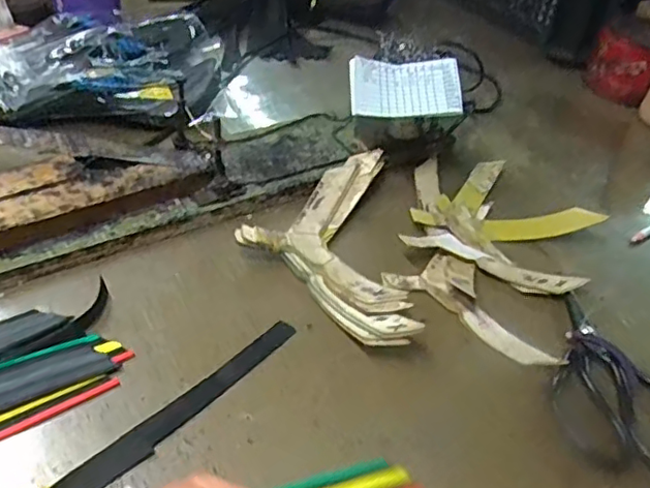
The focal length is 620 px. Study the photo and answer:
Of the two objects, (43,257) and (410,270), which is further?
(410,270)

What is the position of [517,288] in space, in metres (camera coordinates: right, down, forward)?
(0.173, 0.041, 0.556)

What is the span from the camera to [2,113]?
646mm

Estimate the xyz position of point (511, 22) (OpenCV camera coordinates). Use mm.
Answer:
(297, -354, 985)

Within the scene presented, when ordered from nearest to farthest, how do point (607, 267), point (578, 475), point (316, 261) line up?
1. point (578, 475)
2. point (316, 261)
3. point (607, 267)

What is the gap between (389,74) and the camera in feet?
2.010

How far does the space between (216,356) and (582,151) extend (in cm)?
52.5

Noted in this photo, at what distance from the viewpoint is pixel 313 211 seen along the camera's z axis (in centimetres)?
58.3

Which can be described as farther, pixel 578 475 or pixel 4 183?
pixel 4 183

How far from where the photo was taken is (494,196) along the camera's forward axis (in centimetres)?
65.8

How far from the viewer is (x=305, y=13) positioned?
0.945 m

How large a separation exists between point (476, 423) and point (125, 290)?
0.294 meters

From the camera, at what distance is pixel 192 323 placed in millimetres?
485

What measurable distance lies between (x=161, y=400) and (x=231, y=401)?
0.160ft

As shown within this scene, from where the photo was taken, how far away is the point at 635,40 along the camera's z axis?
2.740ft

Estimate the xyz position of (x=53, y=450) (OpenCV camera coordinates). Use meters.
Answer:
(-0.176, 0.133, 0.398)

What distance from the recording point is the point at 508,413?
456mm

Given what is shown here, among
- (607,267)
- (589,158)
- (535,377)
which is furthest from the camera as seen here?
(589,158)

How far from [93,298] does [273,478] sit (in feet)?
0.662

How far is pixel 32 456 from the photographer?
0.392m

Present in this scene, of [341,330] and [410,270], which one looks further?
[410,270]

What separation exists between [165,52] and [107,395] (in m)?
0.479

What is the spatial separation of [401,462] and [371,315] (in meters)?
0.118
